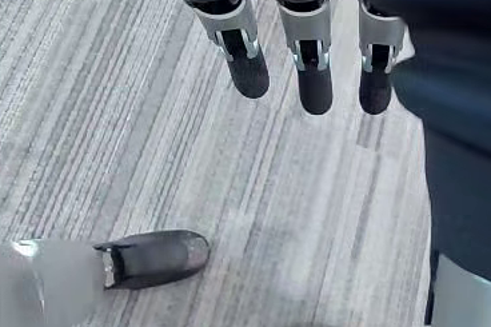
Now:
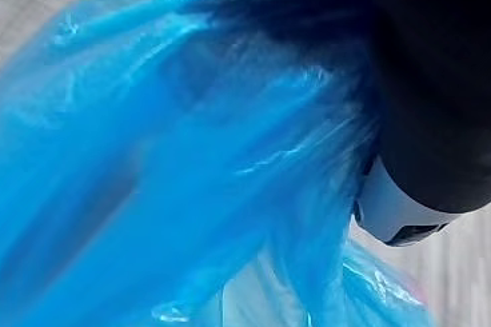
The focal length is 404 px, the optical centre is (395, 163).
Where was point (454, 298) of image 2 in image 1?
out of view
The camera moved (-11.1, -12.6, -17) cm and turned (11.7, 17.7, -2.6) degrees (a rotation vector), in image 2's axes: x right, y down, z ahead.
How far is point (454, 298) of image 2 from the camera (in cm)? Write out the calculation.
Match in image 1: out of view, so can't triangulate
Depth by eye ~ 104.6 cm
